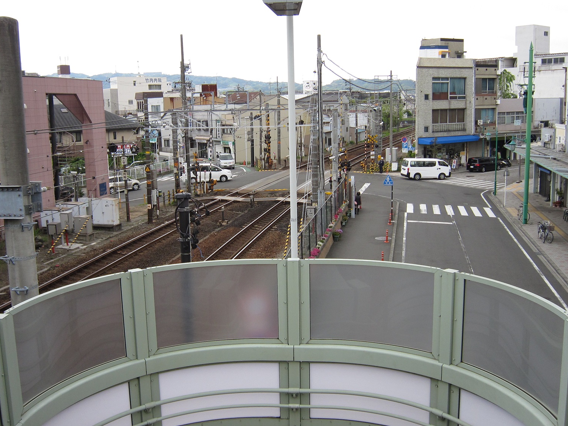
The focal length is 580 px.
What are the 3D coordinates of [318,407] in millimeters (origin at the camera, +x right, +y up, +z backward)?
(331, -1895, -5609)

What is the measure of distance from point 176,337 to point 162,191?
2868 cm

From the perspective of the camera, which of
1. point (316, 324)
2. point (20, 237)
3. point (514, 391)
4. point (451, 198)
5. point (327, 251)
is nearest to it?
point (514, 391)

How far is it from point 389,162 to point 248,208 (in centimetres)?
1947

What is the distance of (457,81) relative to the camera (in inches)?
1871

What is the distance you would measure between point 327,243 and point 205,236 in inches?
208

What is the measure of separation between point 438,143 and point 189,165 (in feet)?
96.3

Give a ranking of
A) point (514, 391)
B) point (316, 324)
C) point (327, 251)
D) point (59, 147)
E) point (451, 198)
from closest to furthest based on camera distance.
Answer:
point (514, 391)
point (316, 324)
point (327, 251)
point (451, 198)
point (59, 147)

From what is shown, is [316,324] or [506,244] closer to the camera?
[316,324]

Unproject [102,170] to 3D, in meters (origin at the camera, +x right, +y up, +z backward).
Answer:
(-9.34, 2.18, -29.49)

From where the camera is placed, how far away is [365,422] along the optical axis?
5.68 m

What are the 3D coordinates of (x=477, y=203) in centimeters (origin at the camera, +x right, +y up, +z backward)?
(1032, 50, -3094)

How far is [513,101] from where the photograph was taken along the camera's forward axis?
52163 millimetres

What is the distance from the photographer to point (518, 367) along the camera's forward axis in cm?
471

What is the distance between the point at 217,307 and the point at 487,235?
65.3ft

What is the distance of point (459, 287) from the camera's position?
508 centimetres

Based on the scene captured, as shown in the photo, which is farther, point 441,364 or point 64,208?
point 64,208

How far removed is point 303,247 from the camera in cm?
1658

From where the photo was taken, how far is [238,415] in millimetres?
5804

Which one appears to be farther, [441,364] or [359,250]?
[359,250]

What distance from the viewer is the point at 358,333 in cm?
559

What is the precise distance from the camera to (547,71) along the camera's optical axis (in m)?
49.7

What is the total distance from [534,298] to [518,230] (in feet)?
70.4
